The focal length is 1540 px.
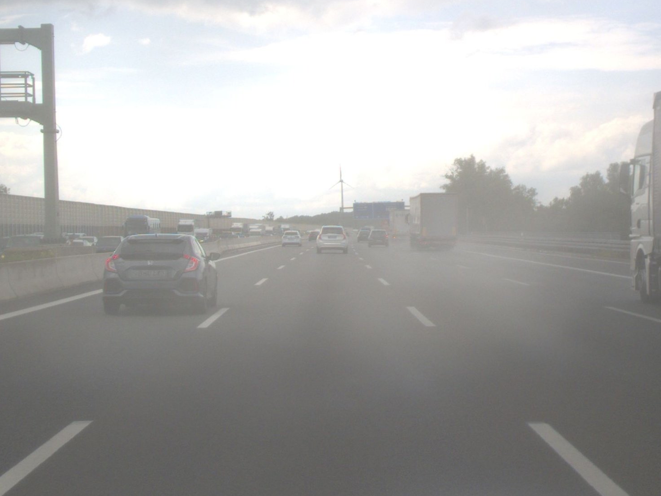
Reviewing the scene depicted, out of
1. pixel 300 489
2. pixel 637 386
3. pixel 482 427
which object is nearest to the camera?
pixel 300 489

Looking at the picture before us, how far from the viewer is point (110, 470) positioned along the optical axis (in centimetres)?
952

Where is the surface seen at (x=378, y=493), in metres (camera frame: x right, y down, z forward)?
(0.27, 1.40, 8.86)

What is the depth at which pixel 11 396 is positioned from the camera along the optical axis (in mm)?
13988

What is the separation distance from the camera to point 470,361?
1739 centimetres

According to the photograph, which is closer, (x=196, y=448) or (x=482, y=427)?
(x=196, y=448)

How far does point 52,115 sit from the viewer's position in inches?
2028

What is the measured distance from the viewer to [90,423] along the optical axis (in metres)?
11.9

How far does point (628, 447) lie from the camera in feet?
34.6

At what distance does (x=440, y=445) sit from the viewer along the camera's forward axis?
10.8 meters

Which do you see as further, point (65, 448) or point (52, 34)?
point (52, 34)

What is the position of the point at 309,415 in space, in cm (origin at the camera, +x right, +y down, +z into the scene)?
(-17, 133, 1240)

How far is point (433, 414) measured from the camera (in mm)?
12475

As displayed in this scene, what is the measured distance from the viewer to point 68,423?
1205 centimetres

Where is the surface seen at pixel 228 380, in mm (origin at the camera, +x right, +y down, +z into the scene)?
(-1001, 1297, 15196)

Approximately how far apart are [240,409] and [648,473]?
4281mm

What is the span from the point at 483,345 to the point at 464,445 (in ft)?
29.1

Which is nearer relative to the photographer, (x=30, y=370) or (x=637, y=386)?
(x=637, y=386)

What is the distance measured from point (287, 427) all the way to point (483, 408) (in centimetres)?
197

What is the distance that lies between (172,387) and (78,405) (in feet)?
5.32

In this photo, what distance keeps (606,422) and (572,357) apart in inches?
230

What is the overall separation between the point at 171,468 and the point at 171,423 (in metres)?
2.21

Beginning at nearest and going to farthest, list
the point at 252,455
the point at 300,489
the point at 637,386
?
the point at 300,489, the point at 252,455, the point at 637,386
